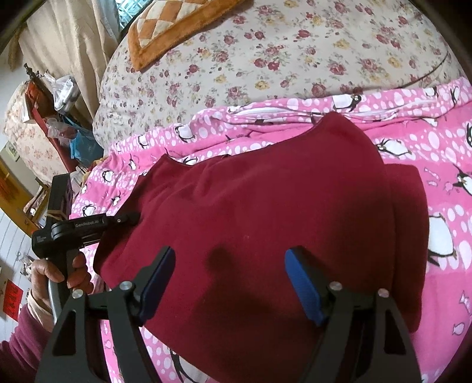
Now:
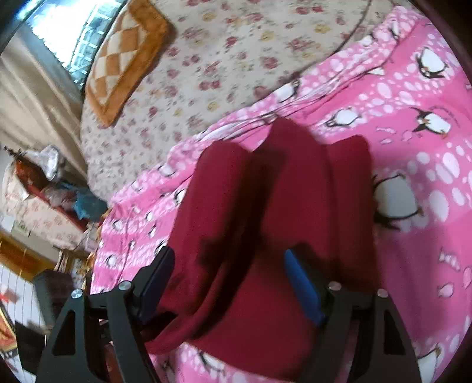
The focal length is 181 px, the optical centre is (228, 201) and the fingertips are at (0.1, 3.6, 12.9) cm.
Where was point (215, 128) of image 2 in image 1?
[258, 106]
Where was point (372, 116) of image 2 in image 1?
[420, 157]
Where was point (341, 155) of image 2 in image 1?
[396, 177]
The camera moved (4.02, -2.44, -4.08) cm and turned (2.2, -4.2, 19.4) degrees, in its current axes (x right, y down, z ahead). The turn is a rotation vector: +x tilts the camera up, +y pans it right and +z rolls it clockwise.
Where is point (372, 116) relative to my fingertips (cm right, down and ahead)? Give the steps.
Same point in image 1: (420, 157)
Lens distortion: too large to triangulate
Depth ≈ 14.4 cm
Right of the camera ≈ 16.9 cm
Down from the camera ≈ -10.0 cm
From the fingertips = (right, down, depth) − fingertips = (16.9, -10.0, 14.4) − (0.1, 3.6, 12.9) = (16.8, -13.6, 1.5) cm
If I closed now, would that point be between the fingertips? no
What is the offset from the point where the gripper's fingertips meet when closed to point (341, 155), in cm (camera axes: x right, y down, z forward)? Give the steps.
Same point in image 1: (396, 177)
Lens distortion: too large to triangulate
Depth ≈ 13.7 cm
Right of the camera ≈ 10.2 cm
Down from the camera ≈ -4.1 cm
From the fingertips = (right, down, depth) − fingertips = (10.2, -4.1, 13.7) − (0.1, 3.6, 12.9) = (10.1, -7.7, 0.8) cm
If I closed now, would that point be between the fingertips? no
